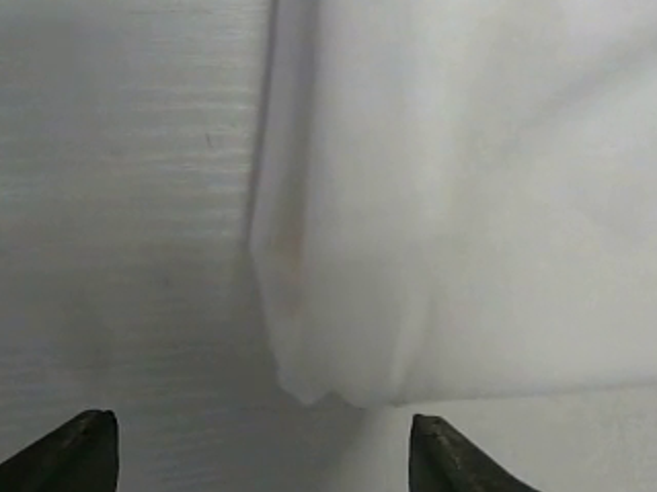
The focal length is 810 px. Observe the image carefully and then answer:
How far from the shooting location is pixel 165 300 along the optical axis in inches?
5.83

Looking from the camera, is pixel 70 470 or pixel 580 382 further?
pixel 580 382

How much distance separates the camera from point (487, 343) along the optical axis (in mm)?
173

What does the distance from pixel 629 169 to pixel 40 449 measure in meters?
0.126

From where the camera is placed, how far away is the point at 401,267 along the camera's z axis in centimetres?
16.1

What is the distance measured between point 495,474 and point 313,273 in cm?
6.0

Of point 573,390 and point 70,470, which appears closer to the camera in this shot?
point 70,470

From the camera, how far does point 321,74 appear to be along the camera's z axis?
5.66 inches

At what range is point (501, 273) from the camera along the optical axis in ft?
0.553

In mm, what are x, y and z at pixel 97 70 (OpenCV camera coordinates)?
(-37, -28, 132)

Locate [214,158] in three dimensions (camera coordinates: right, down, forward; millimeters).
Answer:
(-20, -15, 143)

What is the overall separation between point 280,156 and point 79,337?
0.049m

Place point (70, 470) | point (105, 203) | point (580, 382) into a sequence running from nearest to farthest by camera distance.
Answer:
point (70, 470) < point (105, 203) < point (580, 382)

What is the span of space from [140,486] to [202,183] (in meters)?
0.064

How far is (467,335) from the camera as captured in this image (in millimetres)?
171

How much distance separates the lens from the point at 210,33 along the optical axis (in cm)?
13.6

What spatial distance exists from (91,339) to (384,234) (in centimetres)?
5.9

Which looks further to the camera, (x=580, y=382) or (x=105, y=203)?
(x=580, y=382)

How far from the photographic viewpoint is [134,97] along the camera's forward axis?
0.135m

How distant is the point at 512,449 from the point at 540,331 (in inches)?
1.20

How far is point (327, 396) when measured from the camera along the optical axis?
0.166 m

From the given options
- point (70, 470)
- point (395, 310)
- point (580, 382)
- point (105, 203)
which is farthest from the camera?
point (580, 382)

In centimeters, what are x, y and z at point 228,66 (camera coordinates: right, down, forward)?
(-1.7, -3.0, 13.9)
